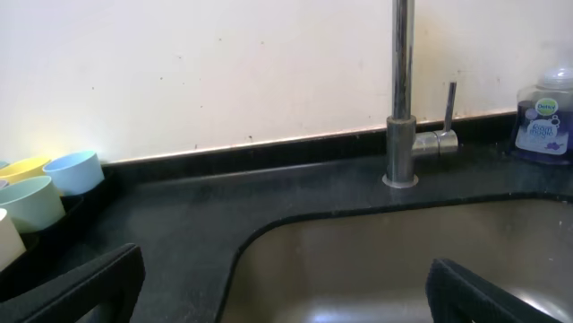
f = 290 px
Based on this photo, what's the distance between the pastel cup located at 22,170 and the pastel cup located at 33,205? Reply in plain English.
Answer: It comes to 0.162 m.
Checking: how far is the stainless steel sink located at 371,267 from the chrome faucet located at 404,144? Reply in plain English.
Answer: I get 0.170 m.
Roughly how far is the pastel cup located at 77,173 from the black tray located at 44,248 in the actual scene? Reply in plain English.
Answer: I'd say 0.136 m.
